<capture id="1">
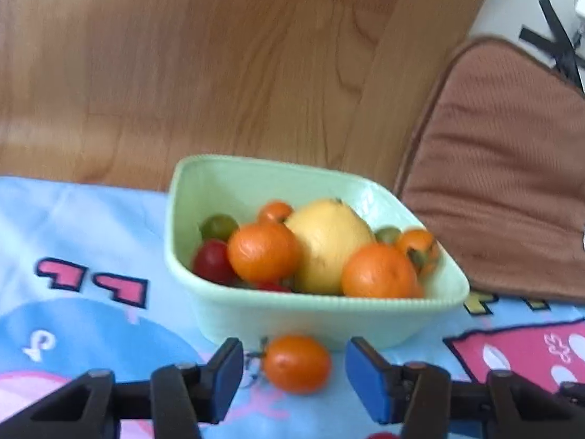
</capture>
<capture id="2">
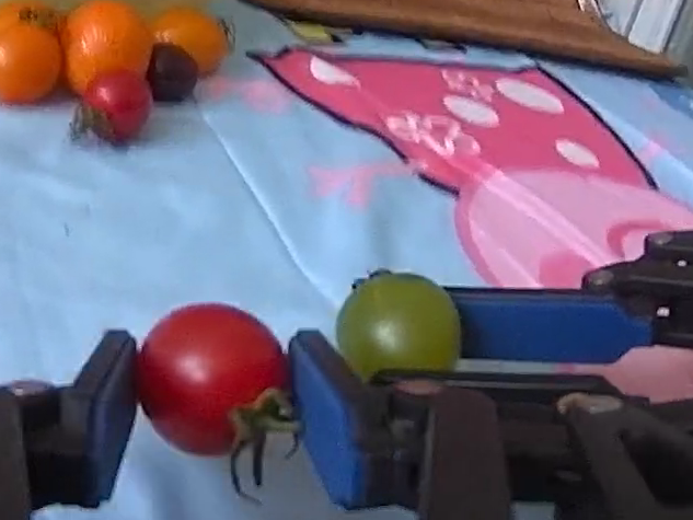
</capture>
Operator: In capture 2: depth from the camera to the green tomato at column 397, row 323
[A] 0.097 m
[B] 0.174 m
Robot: [B]
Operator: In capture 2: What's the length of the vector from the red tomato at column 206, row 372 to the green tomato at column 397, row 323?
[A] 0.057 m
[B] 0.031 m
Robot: [A]
